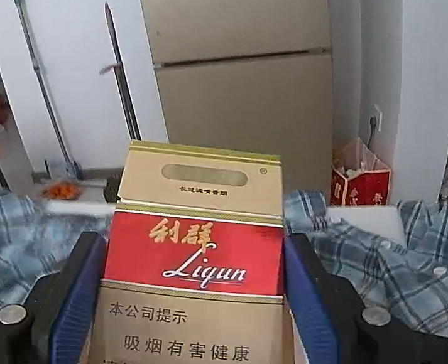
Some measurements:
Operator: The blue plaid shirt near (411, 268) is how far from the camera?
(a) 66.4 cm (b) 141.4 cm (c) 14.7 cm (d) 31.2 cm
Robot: (d) 31.2 cm
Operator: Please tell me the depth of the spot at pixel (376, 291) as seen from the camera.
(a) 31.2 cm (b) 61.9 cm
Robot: (a) 31.2 cm
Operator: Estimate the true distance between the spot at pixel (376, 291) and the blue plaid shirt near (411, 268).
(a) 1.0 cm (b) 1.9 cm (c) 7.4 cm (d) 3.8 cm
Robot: (d) 3.8 cm
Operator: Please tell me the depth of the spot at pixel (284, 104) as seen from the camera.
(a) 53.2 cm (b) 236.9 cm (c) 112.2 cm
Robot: (c) 112.2 cm
